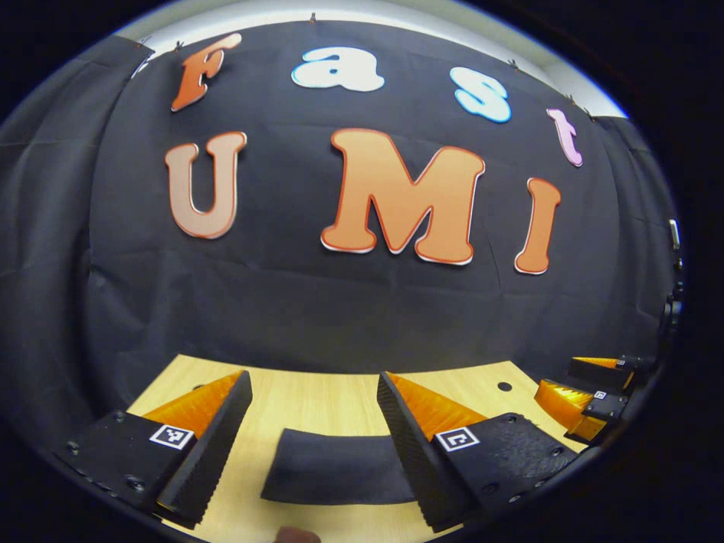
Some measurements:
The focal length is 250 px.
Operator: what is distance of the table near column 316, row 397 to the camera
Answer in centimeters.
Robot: 54
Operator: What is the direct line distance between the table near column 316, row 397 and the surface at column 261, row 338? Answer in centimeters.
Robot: 23
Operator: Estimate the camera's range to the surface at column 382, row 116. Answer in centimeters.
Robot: 42
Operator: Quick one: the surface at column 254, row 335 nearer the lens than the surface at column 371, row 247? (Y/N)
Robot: N
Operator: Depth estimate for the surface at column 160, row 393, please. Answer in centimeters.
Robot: 39
